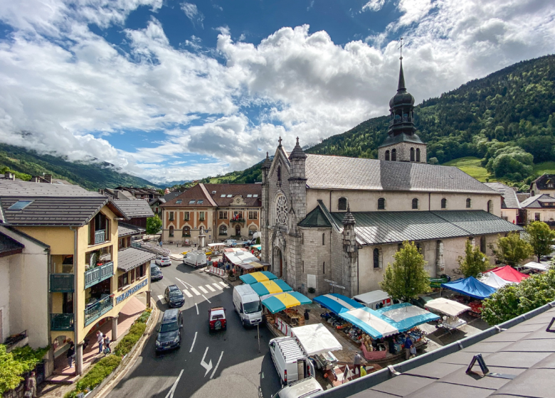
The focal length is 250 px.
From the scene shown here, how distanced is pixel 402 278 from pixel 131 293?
21.4 m

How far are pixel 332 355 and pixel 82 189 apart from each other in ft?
87.3

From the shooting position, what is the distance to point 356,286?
22.8 m

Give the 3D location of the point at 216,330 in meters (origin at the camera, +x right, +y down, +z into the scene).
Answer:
(-4.83, 10.42, 19.88)

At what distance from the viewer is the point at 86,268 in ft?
52.5

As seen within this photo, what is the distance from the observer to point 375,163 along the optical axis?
3422 centimetres

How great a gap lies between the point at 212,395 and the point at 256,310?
7.78 meters

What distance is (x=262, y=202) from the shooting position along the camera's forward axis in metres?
34.9

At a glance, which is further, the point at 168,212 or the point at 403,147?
the point at 168,212

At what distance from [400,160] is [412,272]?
91.8 feet

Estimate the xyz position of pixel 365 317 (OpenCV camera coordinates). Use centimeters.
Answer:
(592, 798, 1686)

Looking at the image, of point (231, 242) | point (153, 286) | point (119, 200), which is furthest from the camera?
point (231, 242)

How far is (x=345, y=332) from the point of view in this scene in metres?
19.2

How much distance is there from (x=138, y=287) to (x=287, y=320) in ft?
42.8

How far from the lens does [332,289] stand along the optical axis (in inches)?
985

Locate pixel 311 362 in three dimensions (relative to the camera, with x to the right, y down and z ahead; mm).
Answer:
(1946, 9404, 14414)

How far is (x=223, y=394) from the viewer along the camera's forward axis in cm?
1344

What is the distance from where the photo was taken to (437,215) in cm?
3294

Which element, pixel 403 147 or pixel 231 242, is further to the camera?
pixel 231 242

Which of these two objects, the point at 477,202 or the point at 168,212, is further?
the point at 168,212

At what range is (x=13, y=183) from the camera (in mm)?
17359

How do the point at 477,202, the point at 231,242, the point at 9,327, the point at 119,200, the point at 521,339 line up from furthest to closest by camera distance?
the point at 231,242, the point at 477,202, the point at 119,200, the point at 9,327, the point at 521,339

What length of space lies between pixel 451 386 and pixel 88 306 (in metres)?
18.9
